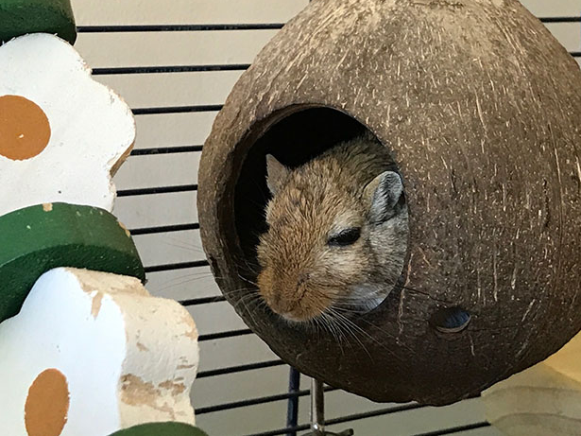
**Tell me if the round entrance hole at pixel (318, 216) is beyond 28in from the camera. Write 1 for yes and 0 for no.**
0

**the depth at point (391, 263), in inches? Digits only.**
12.9

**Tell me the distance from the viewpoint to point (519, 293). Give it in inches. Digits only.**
11.1

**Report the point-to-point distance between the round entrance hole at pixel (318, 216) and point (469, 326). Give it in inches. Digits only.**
2.4

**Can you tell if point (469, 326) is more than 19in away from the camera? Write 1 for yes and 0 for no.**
0

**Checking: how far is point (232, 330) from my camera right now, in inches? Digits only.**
17.2

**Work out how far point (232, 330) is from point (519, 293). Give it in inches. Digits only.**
7.0

